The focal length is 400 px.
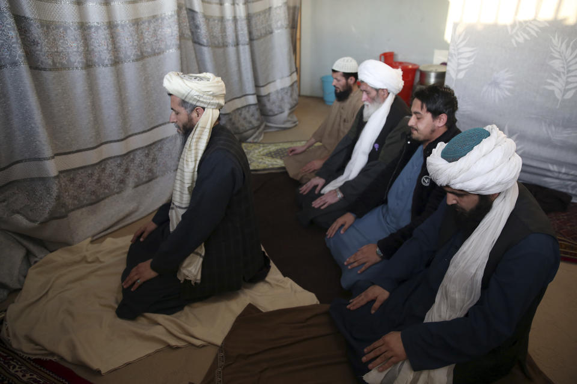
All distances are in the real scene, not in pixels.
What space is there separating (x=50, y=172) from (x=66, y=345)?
3.20ft

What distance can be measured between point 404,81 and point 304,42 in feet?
5.70

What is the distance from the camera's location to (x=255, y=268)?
209 centimetres

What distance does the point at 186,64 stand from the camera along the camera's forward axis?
10.9ft

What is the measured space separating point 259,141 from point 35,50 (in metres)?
2.48

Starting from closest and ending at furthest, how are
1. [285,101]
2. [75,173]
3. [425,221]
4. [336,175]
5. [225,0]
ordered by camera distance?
[425,221]
[75,173]
[336,175]
[225,0]
[285,101]

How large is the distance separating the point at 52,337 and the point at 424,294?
169 cm

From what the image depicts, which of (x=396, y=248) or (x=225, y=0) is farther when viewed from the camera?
(x=225, y=0)

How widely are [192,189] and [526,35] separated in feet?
8.74

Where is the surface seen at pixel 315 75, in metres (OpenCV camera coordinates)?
(0.40, -1.73, 5.97)

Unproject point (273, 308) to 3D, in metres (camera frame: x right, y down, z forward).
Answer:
(-0.08, 0.59, 2.06)

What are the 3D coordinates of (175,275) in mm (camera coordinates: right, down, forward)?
(-543, 399, 1934)

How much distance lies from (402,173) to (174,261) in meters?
1.33

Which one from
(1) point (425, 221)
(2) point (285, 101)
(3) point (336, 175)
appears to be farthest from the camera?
(2) point (285, 101)

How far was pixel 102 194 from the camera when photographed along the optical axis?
2.70 meters

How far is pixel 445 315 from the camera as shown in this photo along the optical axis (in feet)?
4.78

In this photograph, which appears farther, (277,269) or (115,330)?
(277,269)

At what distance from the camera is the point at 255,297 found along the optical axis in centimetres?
211

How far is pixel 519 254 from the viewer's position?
4.11ft

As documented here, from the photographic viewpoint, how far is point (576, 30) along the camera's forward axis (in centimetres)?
273

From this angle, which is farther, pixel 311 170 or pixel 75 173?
pixel 311 170

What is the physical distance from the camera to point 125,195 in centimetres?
285

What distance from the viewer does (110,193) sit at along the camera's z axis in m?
2.75
